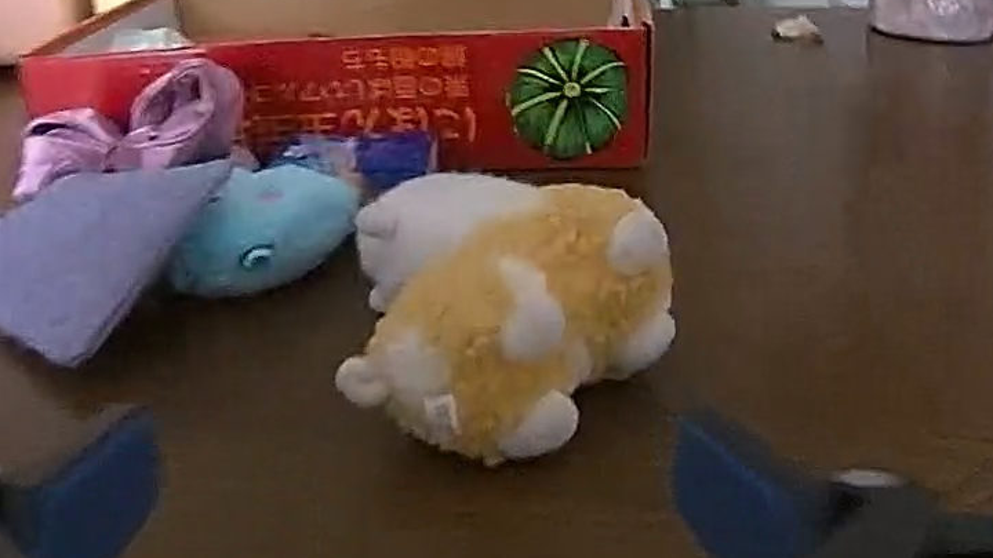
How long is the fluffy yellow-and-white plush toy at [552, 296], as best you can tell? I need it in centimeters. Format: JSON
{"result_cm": 9.5}
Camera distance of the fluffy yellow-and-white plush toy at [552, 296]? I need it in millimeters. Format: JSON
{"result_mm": 282}
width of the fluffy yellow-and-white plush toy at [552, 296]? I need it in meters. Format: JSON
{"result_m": 0.053}
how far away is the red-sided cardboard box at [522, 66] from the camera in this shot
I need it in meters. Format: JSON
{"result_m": 0.480}
